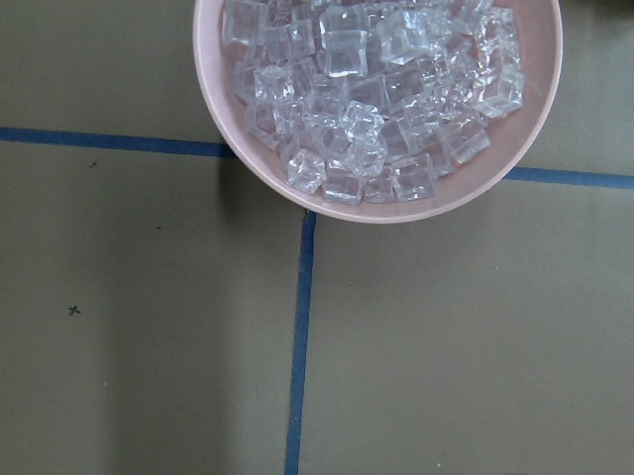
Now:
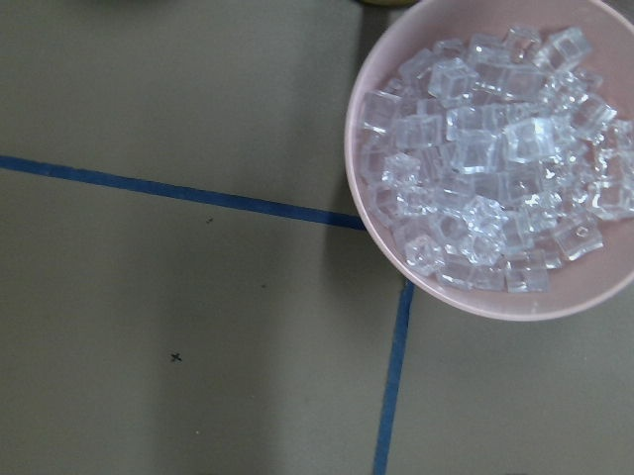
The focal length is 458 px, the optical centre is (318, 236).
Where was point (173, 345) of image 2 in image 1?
[69, 298]
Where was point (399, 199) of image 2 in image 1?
[276, 115]
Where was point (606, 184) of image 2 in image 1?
[489, 79]
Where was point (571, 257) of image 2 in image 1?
[460, 160]
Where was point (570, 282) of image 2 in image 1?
[456, 184]
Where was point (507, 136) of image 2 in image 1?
[380, 35]
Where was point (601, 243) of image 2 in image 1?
[489, 142]
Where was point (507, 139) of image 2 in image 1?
[380, 38]
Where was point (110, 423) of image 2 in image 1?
[13, 384]
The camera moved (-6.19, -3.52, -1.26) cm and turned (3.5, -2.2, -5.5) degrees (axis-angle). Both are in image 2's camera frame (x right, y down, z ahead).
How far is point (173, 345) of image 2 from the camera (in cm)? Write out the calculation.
Same point in image 1: (69, 298)
Lens distortion: small
With the camera's turn undone = (69, 298) rotated by (-3.5, 2.2, 5.5) degrees = (83, 302)
Disparity in x = 83 - 173 = -90 px
Pixels from centre = 83 - 318 = -235 px
Depth = (focal length × move right - pixels from centre × move ahead) / disparity = (458 × (-6.19) - (-235) × (-1.26)) / (-90) = (-2835.02 - 296.1) / (-90) = -3131.12 / (-90) = 34.8 cm
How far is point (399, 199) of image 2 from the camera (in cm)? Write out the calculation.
Same point in image 1: (276, 115)
Lens distortion: small
With the camera's turn undone = (276, 115) rotated by (-3.5, 2.2, 5.5) degrees = (304, 142)
Disparity in x = 304 - 399 = -95 px
Pixels from centre = 304 - 318 = -14 px
Depth = (focal length × move right - pixels from centre × move ahead) / disparity = (458 × (-6.19) - (-14) × (-1.26)) / (-95) = (-2835.02 - 17.64) / (-95) = -2852.66 / (-95) = 30.0 cm
